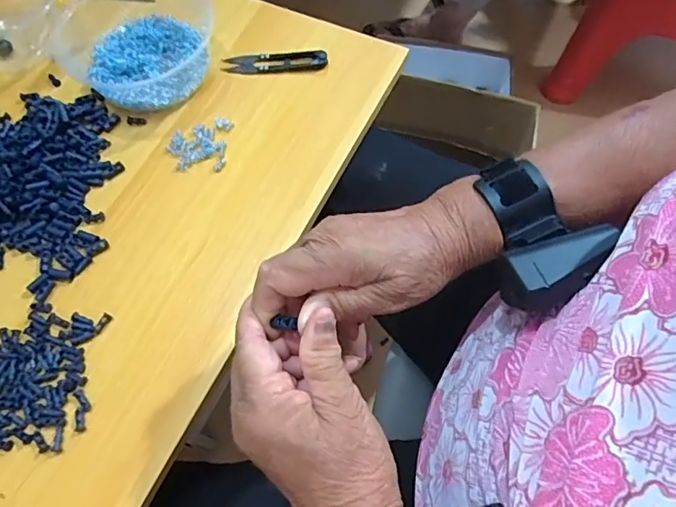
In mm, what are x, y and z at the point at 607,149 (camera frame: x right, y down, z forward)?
(159, -61, 294)

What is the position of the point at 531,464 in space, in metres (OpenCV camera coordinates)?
(0.091, 0.099, 0.235)

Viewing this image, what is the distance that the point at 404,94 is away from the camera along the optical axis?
2.770 feet

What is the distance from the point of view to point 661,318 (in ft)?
0.651

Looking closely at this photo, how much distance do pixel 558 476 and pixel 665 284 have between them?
89mm

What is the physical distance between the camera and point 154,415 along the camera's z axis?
35.8 centimetres

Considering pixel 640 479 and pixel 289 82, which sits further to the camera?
pixel 289 82

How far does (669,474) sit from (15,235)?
1.526ft

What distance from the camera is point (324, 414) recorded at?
9.93 inches

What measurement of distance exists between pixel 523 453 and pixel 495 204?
137 mm

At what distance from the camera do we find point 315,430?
0.813 ft

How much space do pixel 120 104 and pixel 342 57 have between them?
216mm

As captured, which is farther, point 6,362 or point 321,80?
point 321,80

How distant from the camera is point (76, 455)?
0.348m

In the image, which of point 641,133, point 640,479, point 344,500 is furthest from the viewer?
point 641,133

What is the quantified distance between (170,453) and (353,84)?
13.80 inches

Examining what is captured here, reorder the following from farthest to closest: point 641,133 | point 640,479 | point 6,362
point 6,362 > point 641,133 > point 640,479

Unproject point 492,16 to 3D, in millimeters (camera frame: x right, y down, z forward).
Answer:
(365, -561, 1176)

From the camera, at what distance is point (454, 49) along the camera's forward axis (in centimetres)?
101.7

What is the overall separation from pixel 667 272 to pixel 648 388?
0.049 m

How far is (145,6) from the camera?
1.746ft

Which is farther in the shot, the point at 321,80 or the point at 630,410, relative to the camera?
the point at 321,80

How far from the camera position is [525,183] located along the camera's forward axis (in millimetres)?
294
